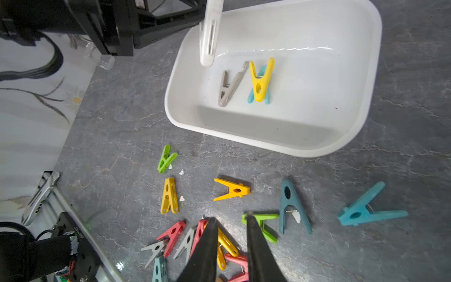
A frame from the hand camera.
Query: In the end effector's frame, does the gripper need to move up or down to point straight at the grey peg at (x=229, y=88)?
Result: up
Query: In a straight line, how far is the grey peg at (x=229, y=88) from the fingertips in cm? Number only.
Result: 20.1
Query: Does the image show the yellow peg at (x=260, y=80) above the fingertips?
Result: yes
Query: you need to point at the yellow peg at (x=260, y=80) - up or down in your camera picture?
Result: up
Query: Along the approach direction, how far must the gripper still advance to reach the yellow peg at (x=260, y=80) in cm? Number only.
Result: 16.4
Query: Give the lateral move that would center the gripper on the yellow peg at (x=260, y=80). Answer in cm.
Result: 4.2 right
